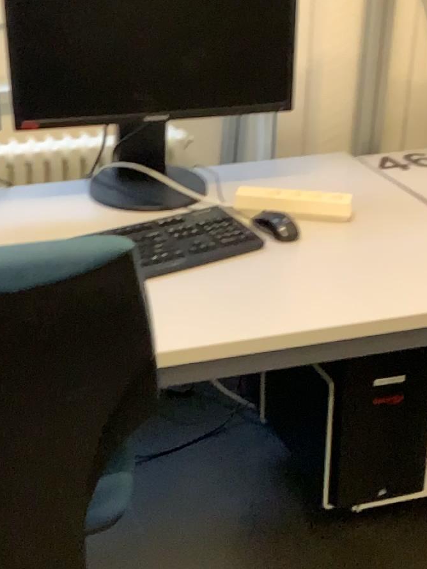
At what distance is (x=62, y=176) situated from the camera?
2.34 meters

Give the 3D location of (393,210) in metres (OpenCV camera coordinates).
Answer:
(0.35, -0.15, 2.04)

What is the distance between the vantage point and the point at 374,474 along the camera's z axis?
2.04 metres

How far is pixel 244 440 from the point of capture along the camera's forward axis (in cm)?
260

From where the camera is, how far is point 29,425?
4.27 feet

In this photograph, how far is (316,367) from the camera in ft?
6.52

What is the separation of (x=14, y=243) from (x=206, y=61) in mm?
839

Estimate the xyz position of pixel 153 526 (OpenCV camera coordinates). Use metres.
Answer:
(-0.13, 0.54, 2.24)

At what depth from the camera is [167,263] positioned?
69.7 inches

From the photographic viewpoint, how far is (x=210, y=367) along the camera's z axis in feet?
4.99

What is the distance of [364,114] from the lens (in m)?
2.39

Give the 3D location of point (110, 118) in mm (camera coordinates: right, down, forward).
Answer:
(-201, -321, 1978)

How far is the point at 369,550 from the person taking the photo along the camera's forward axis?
7.24 feet
